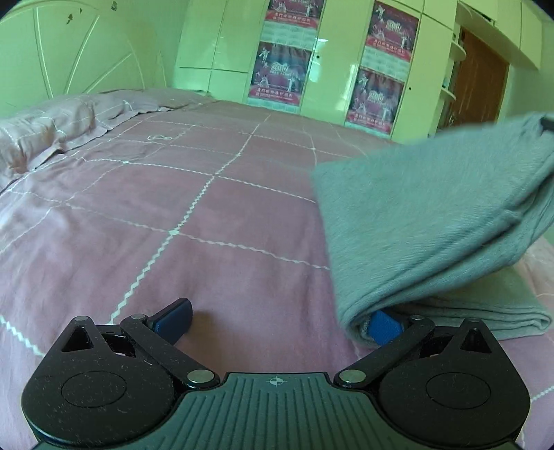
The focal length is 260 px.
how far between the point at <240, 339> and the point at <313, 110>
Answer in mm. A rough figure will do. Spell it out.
Two thousand twenty-eight millimetres
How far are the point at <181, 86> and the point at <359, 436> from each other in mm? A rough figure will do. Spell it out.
Two thousand two hundred thirty-eight millimetres
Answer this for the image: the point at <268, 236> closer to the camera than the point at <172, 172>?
Yes
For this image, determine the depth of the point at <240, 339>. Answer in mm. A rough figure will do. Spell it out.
One hundred thirty-seven millimetres
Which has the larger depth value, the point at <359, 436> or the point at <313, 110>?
The point at <313, 110>
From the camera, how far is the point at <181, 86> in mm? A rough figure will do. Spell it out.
One thousand seven hundred five millimetres
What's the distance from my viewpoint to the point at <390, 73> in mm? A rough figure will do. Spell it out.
One thousand six hundred five millimetres
